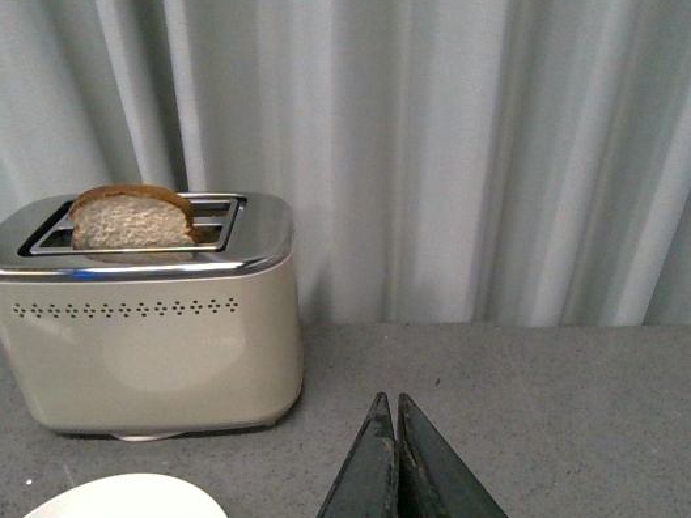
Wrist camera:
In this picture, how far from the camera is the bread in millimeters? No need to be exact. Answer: approx. 392 millimeters
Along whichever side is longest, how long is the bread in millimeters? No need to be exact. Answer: approx. 91 millimeters
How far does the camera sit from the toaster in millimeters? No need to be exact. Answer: approx. 408 millimeters
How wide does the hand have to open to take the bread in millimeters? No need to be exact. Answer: approx. 50 millimeters
